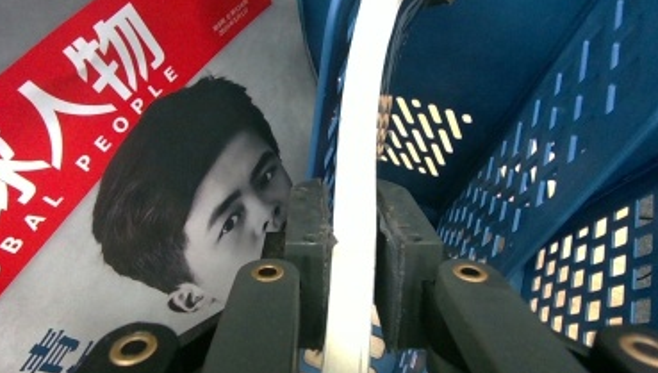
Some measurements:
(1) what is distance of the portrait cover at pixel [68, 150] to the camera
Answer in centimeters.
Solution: roughly 13.4 cm
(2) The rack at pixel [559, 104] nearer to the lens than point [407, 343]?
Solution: no
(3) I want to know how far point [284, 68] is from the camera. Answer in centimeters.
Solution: roughly 20.8 cm
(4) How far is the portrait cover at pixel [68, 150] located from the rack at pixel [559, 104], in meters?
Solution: roughly 0.188 m
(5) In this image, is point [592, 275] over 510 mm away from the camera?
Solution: no
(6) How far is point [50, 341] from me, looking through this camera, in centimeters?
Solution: roughly 14.7 cm
